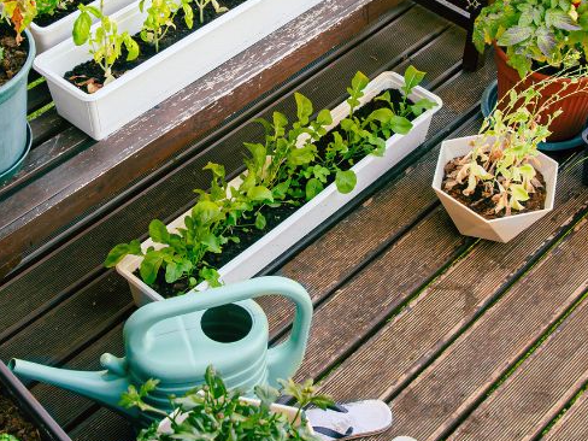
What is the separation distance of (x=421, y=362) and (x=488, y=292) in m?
0.27

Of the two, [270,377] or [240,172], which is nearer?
[270,377]

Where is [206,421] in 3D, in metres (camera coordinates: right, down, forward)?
(-0.13, 0.30, 1.61)

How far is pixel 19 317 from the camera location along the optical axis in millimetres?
2441

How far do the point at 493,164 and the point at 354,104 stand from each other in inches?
14.6

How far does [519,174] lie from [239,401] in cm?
116

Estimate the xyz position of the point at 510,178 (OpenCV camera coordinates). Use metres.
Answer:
(0.51, -0.10, 2.56)

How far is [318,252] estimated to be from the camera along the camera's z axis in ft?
8.55

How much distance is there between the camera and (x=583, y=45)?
250cm

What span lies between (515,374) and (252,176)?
2.40 feet

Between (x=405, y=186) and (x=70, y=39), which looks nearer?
(x=70, y=39)

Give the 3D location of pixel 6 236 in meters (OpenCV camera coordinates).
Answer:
(-0.54, 0.03, 1.99)

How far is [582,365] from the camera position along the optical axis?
2450 mm

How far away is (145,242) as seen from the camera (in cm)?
249

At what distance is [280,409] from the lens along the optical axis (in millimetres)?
1826

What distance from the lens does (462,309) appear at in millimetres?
2538

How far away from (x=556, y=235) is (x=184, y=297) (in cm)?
129

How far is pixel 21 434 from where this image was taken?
1.91 meters

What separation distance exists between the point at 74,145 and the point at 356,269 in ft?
2.56

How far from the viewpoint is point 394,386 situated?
7.82 feet

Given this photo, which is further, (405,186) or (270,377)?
(405,186)
